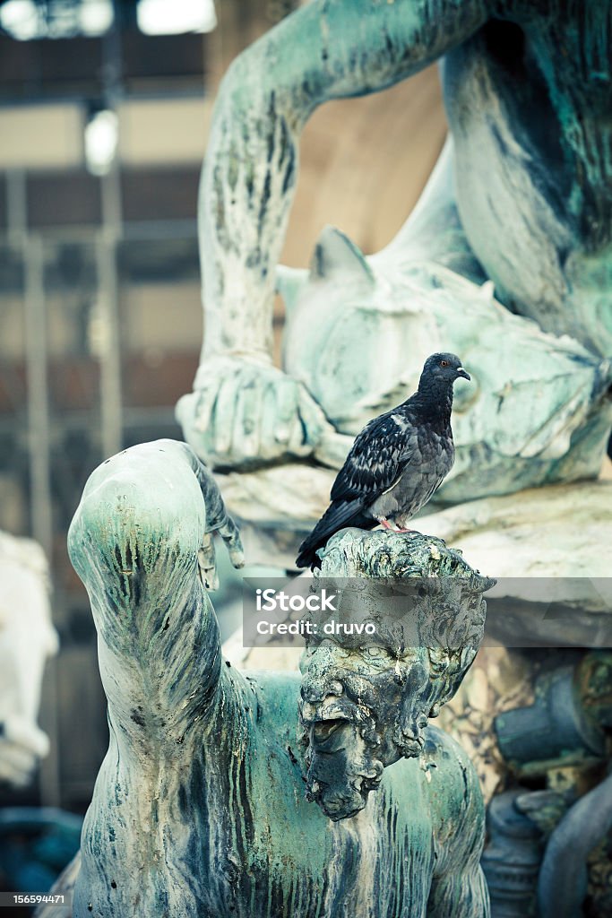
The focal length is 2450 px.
Q1. What's the camera's distance to the pigeon seen at column 392, row 462 (feet)?
A1. 9.7

Q2. what's the real distance the pigeon seen at column 392, row 462 to point column 492, row 471
(Unit: feet)
A2. 2.6

Q3. i need the depth for point column 492, row 471
(Unit: feet)
A3. 12.3

Q4. Point column 431, row 413 is how far from the camera (feet)?
A4. 9.6

